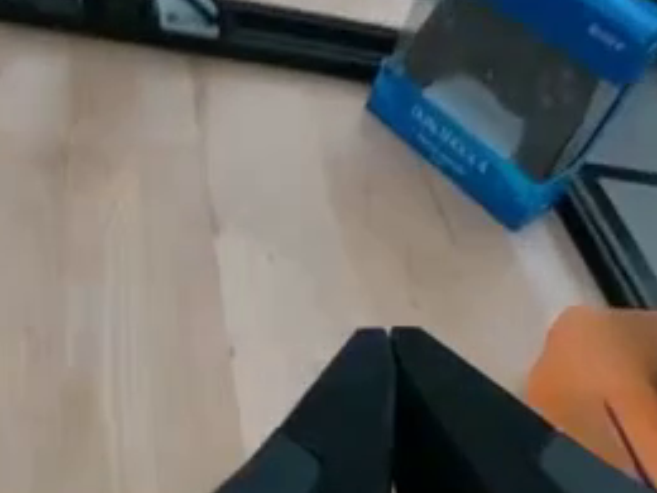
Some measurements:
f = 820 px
Which is closer to where the photo was taken from, the point at (248,56) or the point at (210,163)? Reply in plain English. It's the point at (210,163).
Which is closer to where the photo was taken from, the point at (347,319) or the point at (77,413)? Reply in plain English. It's the point at (77,413).
Which is closer to where the photo was taken from, the point at (218,367) or the point at (506,345)? Reply in plain English. It's the point at (218,367).
